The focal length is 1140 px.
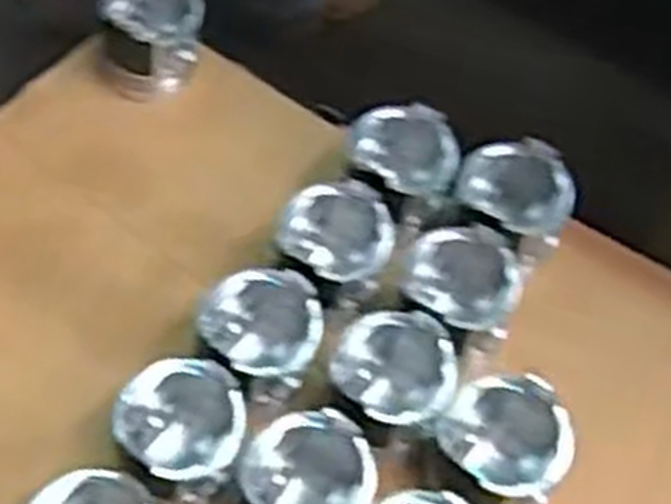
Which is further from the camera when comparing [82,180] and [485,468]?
[82,180]

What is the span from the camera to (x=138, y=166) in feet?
3.122

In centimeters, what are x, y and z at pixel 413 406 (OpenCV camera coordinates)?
(5.1, 10.3, 78.0)

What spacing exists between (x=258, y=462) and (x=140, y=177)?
311 millimetres

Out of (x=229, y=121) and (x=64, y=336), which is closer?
(x=64, y=336)

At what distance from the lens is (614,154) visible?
5.127ft

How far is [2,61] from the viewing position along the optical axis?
1440 mm

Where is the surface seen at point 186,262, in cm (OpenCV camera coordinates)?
(-11.9, 0.9, 91.0)

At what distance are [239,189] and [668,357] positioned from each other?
35.6 centimetres

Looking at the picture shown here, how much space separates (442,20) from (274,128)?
662mm

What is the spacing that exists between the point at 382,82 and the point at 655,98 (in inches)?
14.02

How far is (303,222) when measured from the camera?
85.0 cm

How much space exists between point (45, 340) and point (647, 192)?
0.949 m

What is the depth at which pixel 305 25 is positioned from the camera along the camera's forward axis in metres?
1.531

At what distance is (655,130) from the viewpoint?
1.526 metres

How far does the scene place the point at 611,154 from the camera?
156.5cm

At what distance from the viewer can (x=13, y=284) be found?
882mm

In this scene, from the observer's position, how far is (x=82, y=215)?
3.032 ft

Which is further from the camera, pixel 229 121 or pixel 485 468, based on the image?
pixel 229 121

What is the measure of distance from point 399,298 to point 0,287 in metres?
0.310

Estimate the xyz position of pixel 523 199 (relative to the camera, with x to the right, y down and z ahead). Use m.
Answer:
(0.140, -0.040, 0.889)
